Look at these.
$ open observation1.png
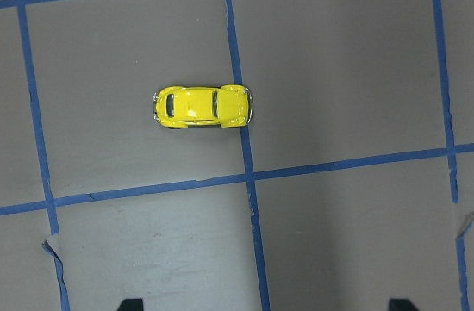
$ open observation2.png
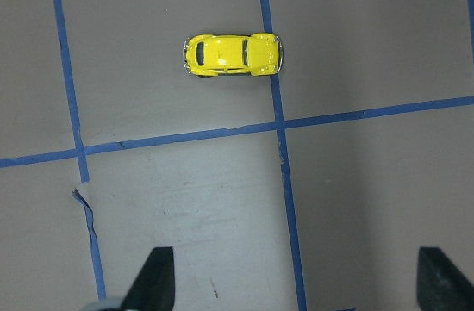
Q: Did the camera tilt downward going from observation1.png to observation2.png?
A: yes
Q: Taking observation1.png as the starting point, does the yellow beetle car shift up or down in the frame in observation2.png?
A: up
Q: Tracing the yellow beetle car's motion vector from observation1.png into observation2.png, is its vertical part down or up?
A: up
